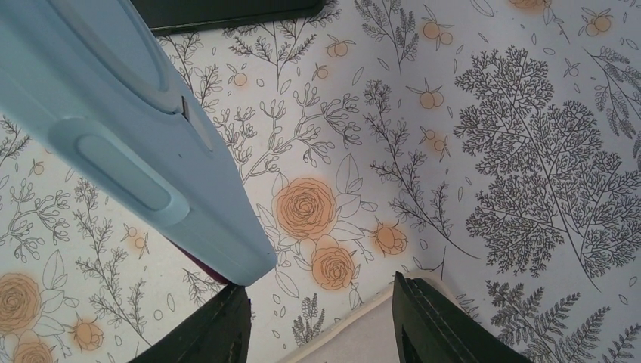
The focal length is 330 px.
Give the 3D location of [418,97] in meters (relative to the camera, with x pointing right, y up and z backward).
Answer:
(0.062, 0.056, -0.209)

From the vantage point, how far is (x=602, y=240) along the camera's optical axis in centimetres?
19.5

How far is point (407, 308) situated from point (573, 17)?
233 millimetres

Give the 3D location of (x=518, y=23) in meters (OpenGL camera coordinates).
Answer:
(0.128, 0.105, -0.209)

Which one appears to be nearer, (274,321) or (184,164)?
(184,164)

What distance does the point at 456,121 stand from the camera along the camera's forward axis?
8.11 inches

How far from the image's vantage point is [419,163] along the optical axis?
0.673 feet

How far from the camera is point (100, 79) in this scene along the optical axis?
55 mm

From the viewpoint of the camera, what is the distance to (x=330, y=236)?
20.4 centimetres

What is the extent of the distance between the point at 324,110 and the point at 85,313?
0.204 m

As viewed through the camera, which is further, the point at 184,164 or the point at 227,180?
the point at 227,180

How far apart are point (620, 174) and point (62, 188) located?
0.359m

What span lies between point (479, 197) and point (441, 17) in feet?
0.396

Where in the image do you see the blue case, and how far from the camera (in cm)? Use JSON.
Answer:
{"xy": [121, 128], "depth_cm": 5.5}

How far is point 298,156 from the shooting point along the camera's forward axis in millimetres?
210

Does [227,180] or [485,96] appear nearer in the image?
[227,180]

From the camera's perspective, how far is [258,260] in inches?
3.44

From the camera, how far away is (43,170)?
8.61 inches
